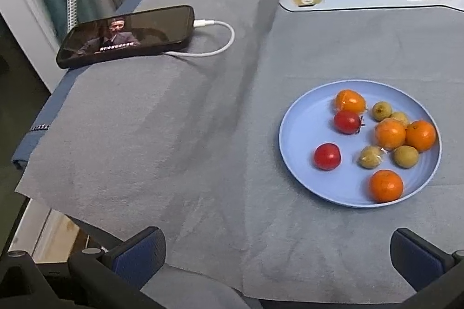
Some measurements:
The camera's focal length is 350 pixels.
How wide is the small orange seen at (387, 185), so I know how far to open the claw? 36 mm.
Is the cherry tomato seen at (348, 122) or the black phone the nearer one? The black phone.
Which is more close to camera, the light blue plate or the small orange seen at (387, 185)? The small orange.
